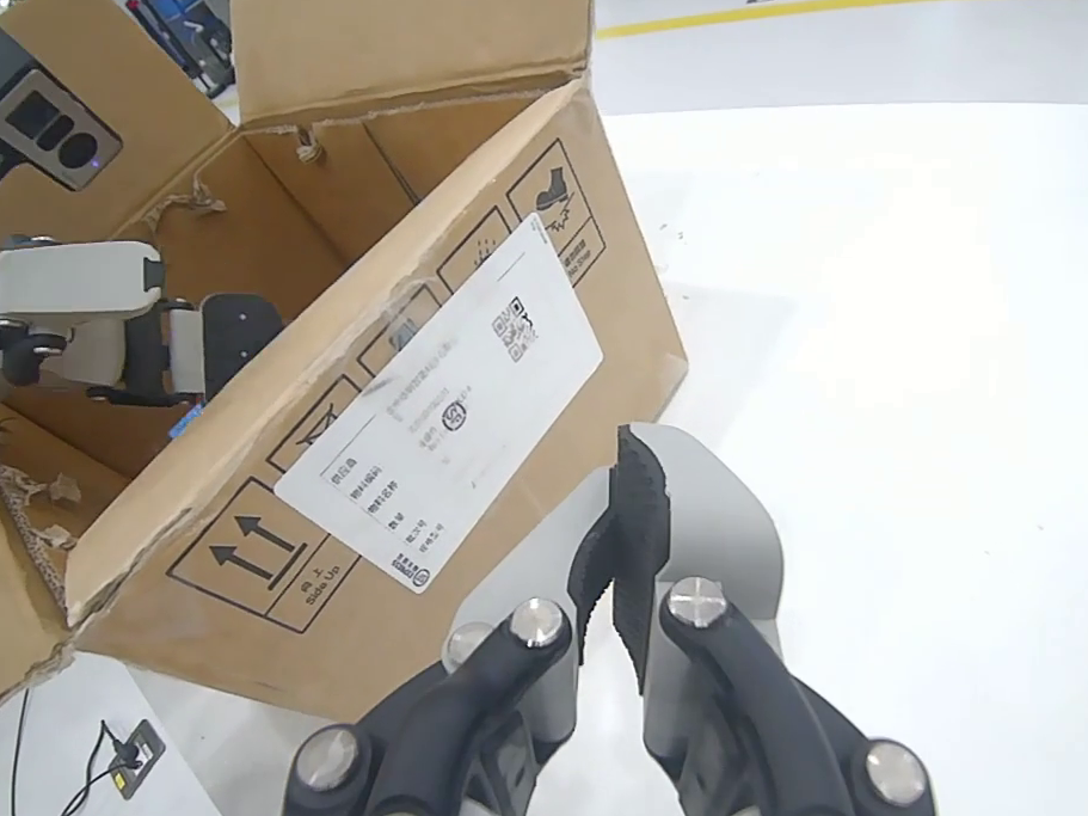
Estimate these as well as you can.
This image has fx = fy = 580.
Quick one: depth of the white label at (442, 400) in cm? Approximately 19.5cm.
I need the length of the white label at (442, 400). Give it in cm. That's around 12.6cm.
